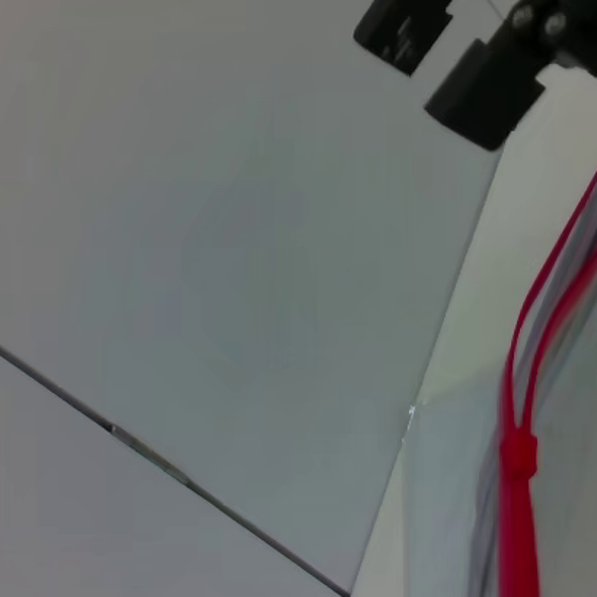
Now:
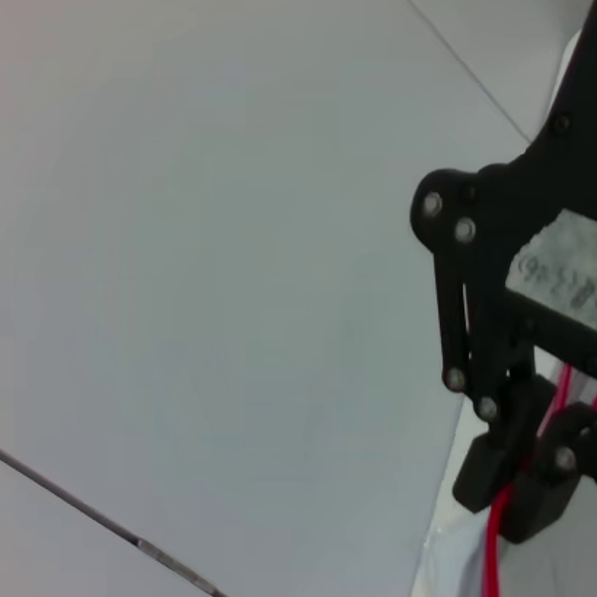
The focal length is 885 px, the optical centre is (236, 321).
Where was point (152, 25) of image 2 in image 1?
out of view
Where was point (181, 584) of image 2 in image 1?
[154, 473]
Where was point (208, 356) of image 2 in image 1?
[189, 248]
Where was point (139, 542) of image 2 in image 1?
[112, 428]
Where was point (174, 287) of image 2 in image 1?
[155, 176]
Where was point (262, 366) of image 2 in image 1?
[244, 263]
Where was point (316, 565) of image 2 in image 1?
[290, 463]
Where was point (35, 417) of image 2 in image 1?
[10, 297]
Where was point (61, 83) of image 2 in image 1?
out of view
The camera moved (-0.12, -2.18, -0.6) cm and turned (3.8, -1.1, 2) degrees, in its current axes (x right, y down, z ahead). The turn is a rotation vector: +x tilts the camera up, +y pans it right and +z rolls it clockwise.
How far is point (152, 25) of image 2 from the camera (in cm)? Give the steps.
In image 1: out of view, so can't triangulate
Depth ≈ 43.0 cm
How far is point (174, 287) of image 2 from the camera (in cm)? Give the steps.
In image 1: (155, 176)
Lens distortion: small
Without the rotation = (155, 176) rotated by (-3.8, 1.1, -2) degrees = (169, 238)
Disparity in y = 238 - 287 = -49 px
Pixels from centre = 238 - 321 = -83 px
Depth = (focal length · move down - pixels from centre · move ahead) / disparity = (885 · (-2.18) - (-83) · (-0.6)) / (-49) = (-1929.3 - 49.8) / (-49) = -1979.1 / (-49) = 40.4 cm
